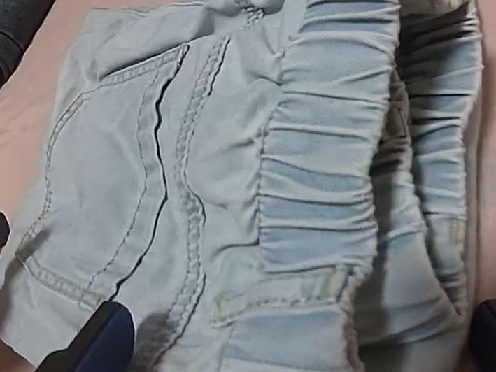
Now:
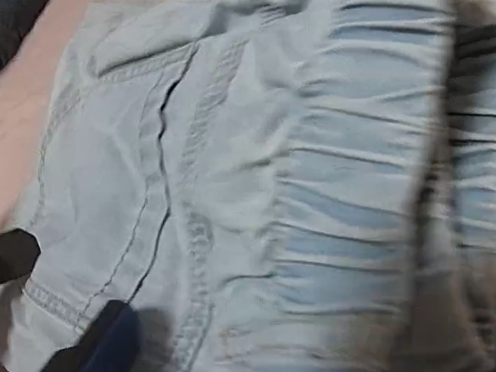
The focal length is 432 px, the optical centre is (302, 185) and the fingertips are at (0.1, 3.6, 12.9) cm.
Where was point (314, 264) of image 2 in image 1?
[291, 228]
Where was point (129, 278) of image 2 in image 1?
[130, 256]
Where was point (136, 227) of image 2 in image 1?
[137, 212]
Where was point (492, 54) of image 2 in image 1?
[453, 39]
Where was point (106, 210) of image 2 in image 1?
[109, 196]
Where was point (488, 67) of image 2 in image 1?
[449, 52]
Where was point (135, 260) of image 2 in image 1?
[135, 240]
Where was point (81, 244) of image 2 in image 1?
[86, 229]
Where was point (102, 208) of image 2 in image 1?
[105, 195]
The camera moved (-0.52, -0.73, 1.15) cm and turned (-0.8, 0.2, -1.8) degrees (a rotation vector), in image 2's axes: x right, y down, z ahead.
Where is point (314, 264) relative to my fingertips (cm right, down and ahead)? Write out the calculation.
Match in image 1: (291, 228)
Lens distortion: small
Corrected for the turn = (291, 228) rotated by (0.8, -0.2, 1.8) degrees = (288, 222)
Shift in y = 222 - 264 = -42 px
Pixels from centre = 222 - 185 = 37 px
Depth = (focal length * move down - pixels from centre * move ahead) / shift = (432 * (-0.73) - 37 * 1.15) / (-42) = (-315.36 - 42.55) / (-42) = -357.91 / (-42) = 8.5 cm
Right of the camera = (x - centre x) * depth / focal length = (314 - 302) * 8.5 / 432 = 0.2 cm
Down from the camera = (y - centre y) * depth / focal length = (264 - 185) * 8.5 / 432 = 1.6 cm
Offset = (right, down, depth) - fingertips = (0.2, 1.6, 8.5) - (0.1, 3.6, 12.9) = (0.1, -2.0, -4.4) cm
If I closed now, would that point be between the fingertips? no
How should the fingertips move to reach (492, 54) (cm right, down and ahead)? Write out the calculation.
Match in image 1: (453, 39)
Lens distortion: too large to triangulate
Depth ~ 11.5 cm
Right of the camera ~ 5.7 cm
Down from the camera ~ -3.9 cm
Offset = (right, down, depth) - fingertips = (5.7, -3.9, 11.5) - (0.1, 3.6, 12.9) = (5.6, -7.5, -1.4) cm
If I closed now, would that point be between the fingertips? no
